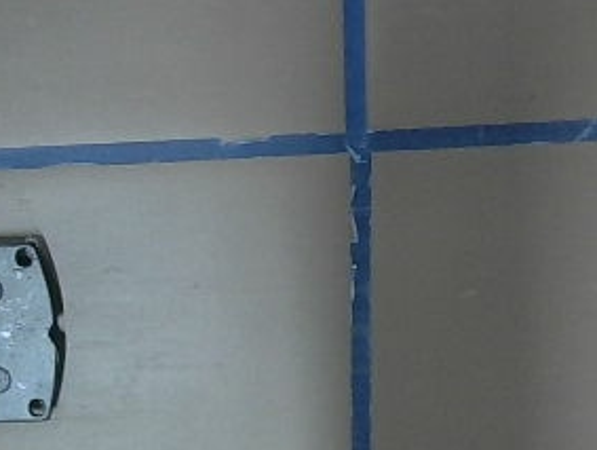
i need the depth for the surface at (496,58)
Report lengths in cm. 45.8 cm
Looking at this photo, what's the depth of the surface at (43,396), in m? 0.464 m
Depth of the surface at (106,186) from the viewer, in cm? 45.8 cm
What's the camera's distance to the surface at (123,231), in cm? 46.2 cm
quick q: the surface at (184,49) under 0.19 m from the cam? No
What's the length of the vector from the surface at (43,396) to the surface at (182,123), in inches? 5.8 in
